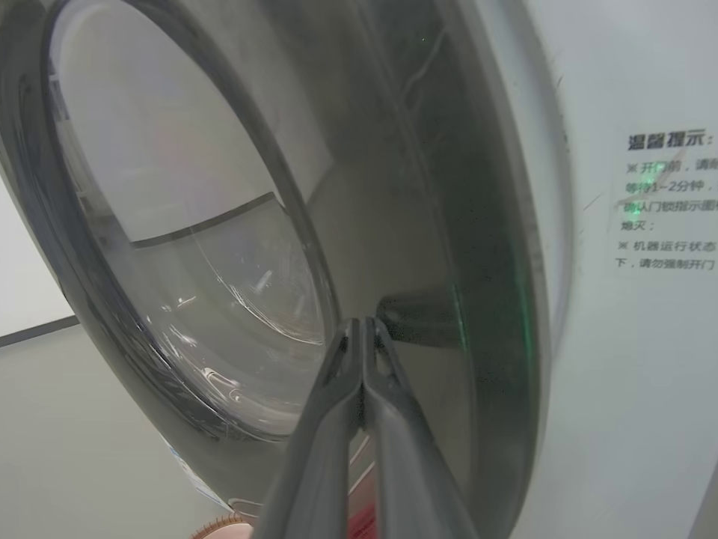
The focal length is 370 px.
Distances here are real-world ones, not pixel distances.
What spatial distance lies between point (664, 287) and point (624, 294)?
11mm

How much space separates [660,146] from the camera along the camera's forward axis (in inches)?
3.91

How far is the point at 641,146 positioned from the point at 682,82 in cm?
1.7

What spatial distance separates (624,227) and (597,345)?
42mm

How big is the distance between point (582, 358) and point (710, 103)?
85 millimetres

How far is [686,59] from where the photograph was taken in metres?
0.09

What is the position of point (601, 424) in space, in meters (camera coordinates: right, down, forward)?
(0.091, 0.058, 0.137)

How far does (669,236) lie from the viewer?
10.6 centimetres

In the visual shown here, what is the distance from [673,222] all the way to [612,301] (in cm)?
2.9

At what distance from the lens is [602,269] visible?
4.64 inches

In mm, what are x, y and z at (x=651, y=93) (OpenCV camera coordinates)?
(78, -47, 96)

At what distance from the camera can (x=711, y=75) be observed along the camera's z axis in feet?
0.29

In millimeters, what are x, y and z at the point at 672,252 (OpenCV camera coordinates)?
(92, -5, 107)

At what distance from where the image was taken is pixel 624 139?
0.336 ft

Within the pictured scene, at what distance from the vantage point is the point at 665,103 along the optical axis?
0.10 metres

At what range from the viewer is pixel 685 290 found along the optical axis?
0.359ft

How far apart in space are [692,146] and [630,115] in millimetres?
18

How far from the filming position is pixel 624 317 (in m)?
0.12
